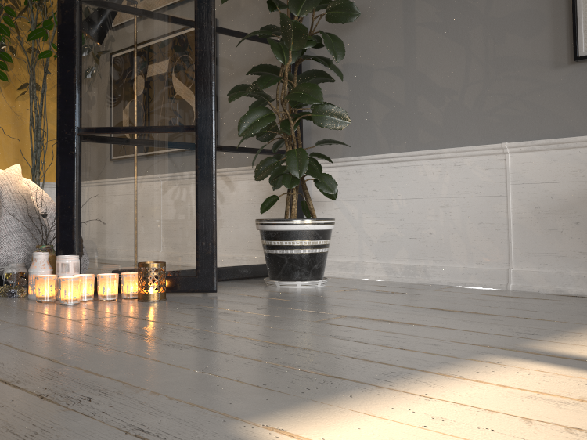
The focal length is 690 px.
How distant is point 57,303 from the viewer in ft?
8.25

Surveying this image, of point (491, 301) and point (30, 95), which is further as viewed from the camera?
point (30, 95)

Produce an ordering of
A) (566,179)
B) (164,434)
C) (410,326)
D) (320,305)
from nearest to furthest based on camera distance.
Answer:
1. (164,434)
2. (410,326)
3. (320,305)
4. (566,179)

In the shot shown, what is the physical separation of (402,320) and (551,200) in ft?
3.49

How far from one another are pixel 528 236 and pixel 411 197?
58 cm

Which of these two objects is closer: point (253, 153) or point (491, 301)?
point (491, 301)

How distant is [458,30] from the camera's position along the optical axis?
304cm

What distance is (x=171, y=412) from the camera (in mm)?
1109

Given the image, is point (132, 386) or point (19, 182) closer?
point (132, 386)

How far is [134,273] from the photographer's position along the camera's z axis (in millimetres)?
2660

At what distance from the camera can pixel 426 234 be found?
3.17 m

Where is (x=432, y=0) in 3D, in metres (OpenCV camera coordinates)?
(0.63, -1.00, 3.12)

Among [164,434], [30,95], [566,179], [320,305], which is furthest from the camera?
[30,95]

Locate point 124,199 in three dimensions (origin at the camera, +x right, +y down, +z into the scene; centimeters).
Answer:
(-67, -8, 274)

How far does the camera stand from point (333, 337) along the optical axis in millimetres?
1785

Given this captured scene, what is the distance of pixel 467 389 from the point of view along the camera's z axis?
126 centimetres

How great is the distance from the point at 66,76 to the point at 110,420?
1.98 metres

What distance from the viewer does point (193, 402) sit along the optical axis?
117 cm

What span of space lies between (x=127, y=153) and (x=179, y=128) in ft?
0.75

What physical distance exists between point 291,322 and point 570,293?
125cm

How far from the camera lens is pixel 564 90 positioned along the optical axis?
2716 mm

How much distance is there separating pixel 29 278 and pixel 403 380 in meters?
1.78

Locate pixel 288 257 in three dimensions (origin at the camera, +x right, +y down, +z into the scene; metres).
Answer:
(-0.02, 0.16, 2.99)
